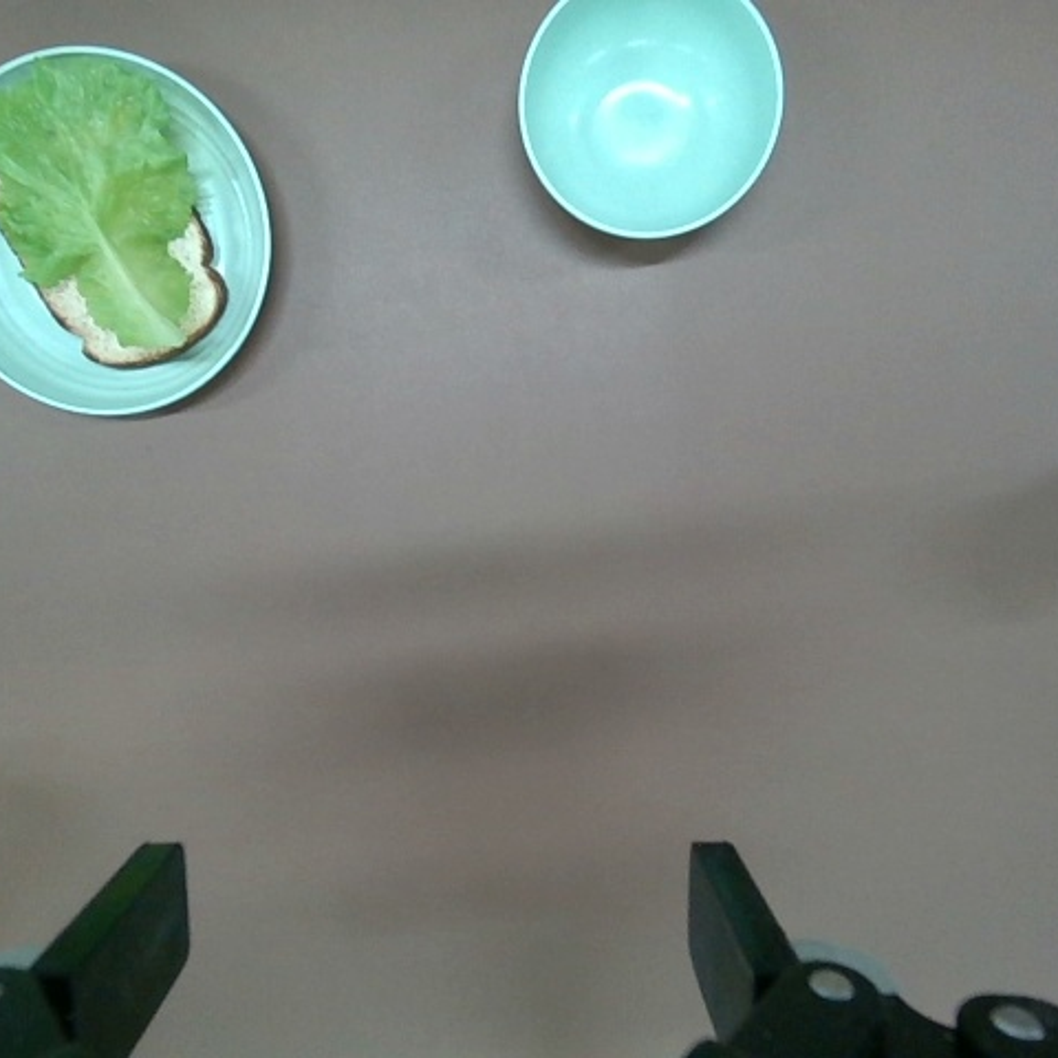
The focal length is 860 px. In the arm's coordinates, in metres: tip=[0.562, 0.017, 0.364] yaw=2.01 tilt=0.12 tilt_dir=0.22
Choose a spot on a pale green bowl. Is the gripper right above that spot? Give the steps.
Pale green bowl: at (651, 98)
Spot straight below the gripper: (492, 518)
Error right in the picture ≈ 0.093 m
Error up in the picture ≈ 0.238 m
Picture right, in the arm's axes = (cos(yaw), sin(yaw)) = (cos(2.01), sin(2.01)) = (-0.425, 0.905)
Picture up, in the arm's axes = (-sin(yaw), cos(yaw)) = (-0.905, -0.425)
Move = error right × picture right + error up × picture up = 0.093 × (-0.425, 0.905) + 0.238 × (-0.905, -0.425) = (-0.255, -0.017) m
New position = tip + move = (0.562, 0.017) + (-0.255, -0.017) = (0.307, 0.000) m
Distance to move = √((-0.255)² + (-0.017)²) = 0.256 m
Lined up (within 0.02 m)? 0.256 ≥ 0.02, so no
